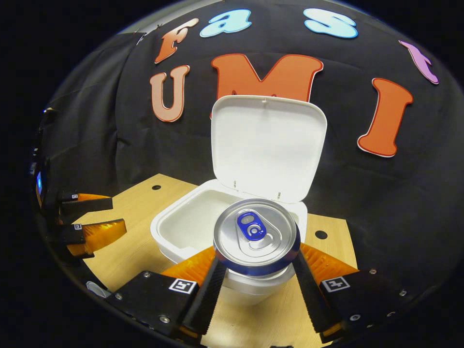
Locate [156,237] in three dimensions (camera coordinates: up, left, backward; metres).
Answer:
(-0.099, 0.112, -0.185)

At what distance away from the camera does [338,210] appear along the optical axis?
506 mm

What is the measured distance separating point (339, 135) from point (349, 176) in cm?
17.1

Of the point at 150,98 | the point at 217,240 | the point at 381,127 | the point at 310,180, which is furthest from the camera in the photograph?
the point at 150,98

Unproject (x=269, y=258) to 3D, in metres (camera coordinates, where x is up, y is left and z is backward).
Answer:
(-0.066, -0.024, -0.089)

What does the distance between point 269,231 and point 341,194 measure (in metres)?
0.526

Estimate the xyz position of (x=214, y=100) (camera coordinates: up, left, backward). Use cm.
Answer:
(29.1, 7.3, -48.4)

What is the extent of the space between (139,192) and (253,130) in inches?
30.05

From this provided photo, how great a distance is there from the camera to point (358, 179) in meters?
0.402

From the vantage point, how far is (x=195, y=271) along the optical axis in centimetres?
9.1

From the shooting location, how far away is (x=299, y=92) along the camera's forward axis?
34.6cm

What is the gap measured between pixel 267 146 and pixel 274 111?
65 mm

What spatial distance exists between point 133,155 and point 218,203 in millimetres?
780

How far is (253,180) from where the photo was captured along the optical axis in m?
0.288

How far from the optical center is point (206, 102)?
0.505 metres

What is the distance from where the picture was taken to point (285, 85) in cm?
35.0

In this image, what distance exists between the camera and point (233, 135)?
0.856 feet

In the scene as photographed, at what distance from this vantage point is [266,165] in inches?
10.25

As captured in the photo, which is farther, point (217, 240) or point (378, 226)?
point (378, 226)

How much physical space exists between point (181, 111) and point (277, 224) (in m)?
0.636

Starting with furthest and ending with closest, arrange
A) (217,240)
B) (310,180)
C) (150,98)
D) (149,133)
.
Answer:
(149,133)
(150,98)
(310,180)
(217,240)

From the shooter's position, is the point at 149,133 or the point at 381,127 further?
the point at 149,133
